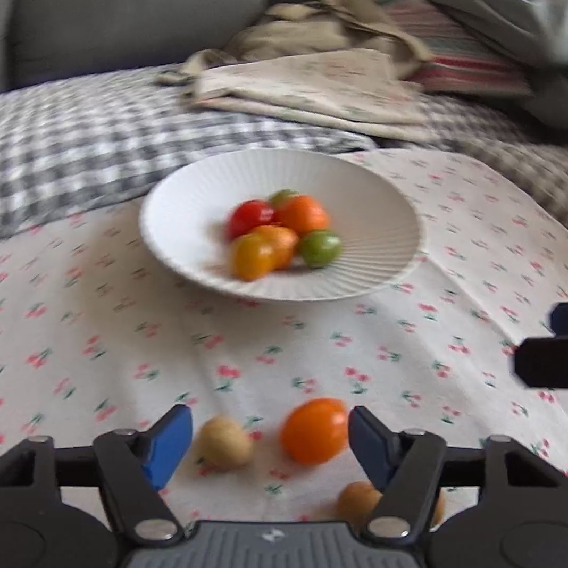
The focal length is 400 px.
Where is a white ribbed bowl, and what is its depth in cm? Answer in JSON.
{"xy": [186, 210], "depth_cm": 30.9}
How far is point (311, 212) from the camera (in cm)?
29.3
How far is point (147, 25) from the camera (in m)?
0.62
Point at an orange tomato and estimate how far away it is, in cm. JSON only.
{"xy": [314, 433], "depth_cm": 18.9}
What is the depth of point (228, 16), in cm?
66.6
